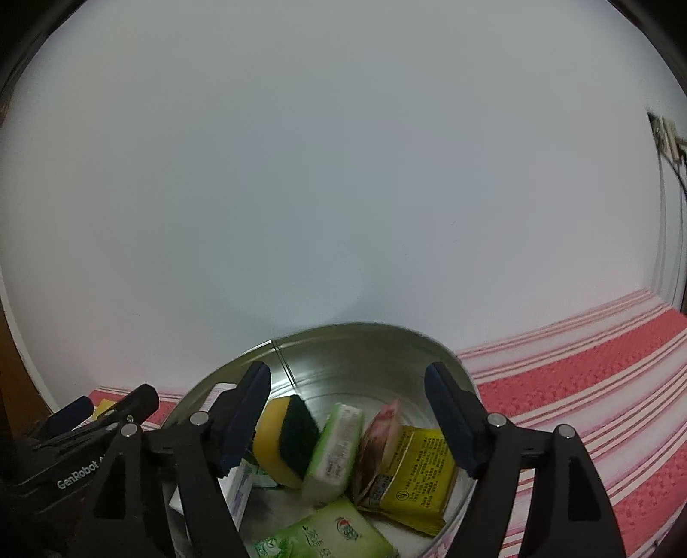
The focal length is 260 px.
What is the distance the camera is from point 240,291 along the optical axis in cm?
38.0
